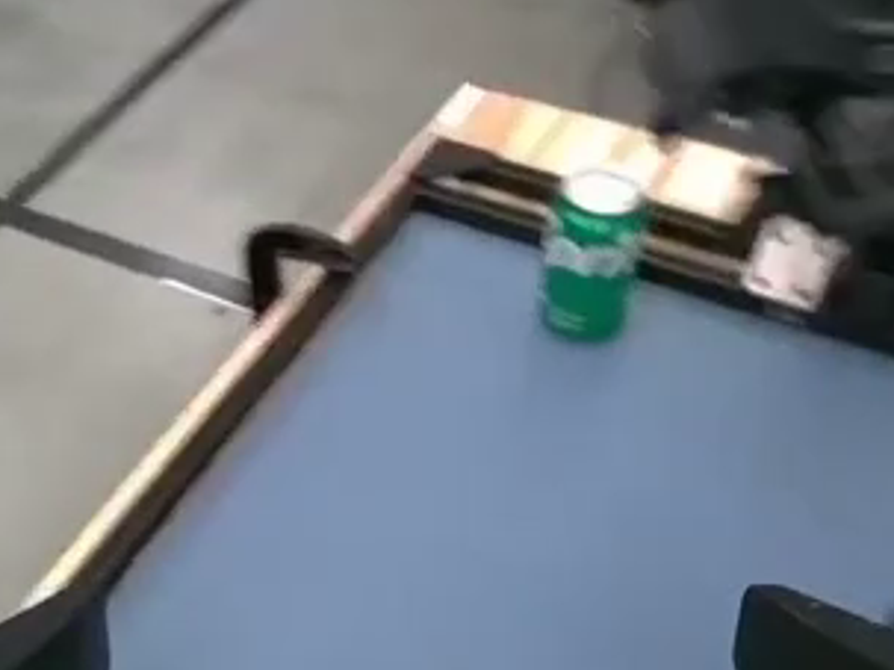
Judging by the image, how wide do you think the green can seen at (600,213) is? Report lengths in centimeters. Digits only. 6.4
What's your best estimate of how long the green can seen at (600,213) is? Report lengths in centimeters. Digits only. 12.5
Camera-to-green can seen at (600,213) range? Report lengths in centimeters. Digits only. 62.2
